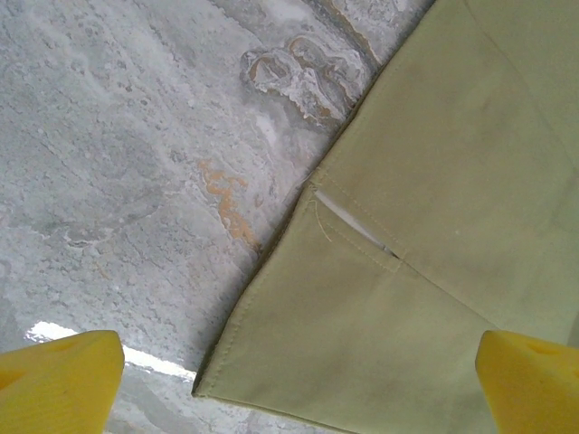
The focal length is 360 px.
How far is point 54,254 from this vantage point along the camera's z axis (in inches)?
6.10

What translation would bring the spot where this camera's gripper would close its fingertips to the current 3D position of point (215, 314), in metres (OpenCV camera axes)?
(-0.043, 0.017, 0.098)

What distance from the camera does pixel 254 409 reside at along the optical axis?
0.691ft

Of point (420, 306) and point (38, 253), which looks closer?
point (38, 253)

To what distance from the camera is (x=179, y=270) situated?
0.179 metres

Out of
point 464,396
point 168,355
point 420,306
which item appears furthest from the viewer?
point 464,396

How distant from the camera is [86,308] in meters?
0.164

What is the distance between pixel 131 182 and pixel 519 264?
30.6 cm

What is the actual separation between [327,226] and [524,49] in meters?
0.205

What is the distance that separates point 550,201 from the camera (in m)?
0.305

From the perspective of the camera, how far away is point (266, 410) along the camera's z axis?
0.703ft

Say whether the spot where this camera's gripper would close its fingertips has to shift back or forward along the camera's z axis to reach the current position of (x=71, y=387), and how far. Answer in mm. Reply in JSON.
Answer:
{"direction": "back", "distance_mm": 18}

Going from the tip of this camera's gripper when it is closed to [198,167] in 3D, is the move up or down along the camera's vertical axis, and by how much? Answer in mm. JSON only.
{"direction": "up", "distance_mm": 60}

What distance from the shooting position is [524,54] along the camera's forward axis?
262mm

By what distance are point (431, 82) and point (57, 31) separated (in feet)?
0.671

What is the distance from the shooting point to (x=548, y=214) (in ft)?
1.007

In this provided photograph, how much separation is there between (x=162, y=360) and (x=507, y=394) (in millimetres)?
159

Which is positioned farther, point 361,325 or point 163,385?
point 361,325

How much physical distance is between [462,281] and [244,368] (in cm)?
17.7

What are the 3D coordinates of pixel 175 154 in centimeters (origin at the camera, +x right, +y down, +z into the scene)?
(-5.7, -3.0, 17.0)

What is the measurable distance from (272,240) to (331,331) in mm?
75

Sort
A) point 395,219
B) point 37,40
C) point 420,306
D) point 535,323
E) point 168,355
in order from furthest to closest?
point 535,323, point 420,306, point 395,219, point 168,355, point 37,40

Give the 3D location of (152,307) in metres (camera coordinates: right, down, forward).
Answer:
(-0.071, 0.045, 0.177)

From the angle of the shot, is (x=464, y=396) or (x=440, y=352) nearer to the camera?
(x=440, y=352)

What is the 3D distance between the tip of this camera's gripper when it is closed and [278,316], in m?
0.117

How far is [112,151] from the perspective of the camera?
0.158 m

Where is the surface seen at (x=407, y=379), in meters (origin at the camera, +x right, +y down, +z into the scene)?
(0.085, 0.121, 0.263)
